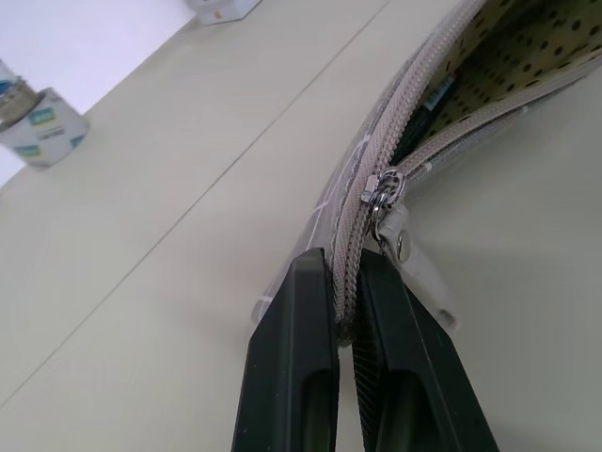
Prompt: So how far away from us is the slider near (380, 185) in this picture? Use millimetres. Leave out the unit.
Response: 79

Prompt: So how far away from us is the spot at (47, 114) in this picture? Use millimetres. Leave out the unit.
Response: 441

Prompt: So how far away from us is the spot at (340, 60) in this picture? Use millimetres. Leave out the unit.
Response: 315

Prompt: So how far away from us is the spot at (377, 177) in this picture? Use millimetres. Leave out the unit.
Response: 80

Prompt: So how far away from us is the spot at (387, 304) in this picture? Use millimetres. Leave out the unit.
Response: 67

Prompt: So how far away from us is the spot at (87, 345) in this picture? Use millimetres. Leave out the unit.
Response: 240

